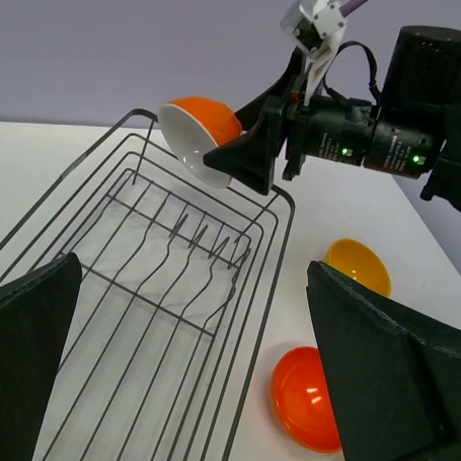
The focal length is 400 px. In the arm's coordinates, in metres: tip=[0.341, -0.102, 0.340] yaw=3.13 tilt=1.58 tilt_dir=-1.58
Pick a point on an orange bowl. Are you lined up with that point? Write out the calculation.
Orange bowl: at (301, 395)
Going straight down, the gripper lands at: (76, 438)
Gap right in the image ≈ 0.249 m
Gap up in the image ≈ 0.064 m
Image right, in the arm's axes = (cos(yaw), sin(yaw)) = (cos(3.13), sin(3.13)) = (-1.000, 0.012)
Image up, in the arm's axes = (-sin(yaw), cos(yaw)) = (-0.012, -1.000)
Move = gap right · image right + gap up · image up = 0.249 · (-1.000, 0.012) + 0.064 · (-0.012, -1.000) = (-0.250, -0.061) m
Target = tip + move = (0.341, -0.102) + (-0.250, -0.061) = (0.091, -0.163) m
Distance to move = √((-0.250)² + (-0.061)²) = 0.257 m
Lined up (within 0.02 m)? 0.257 ≥ 0.02, so no
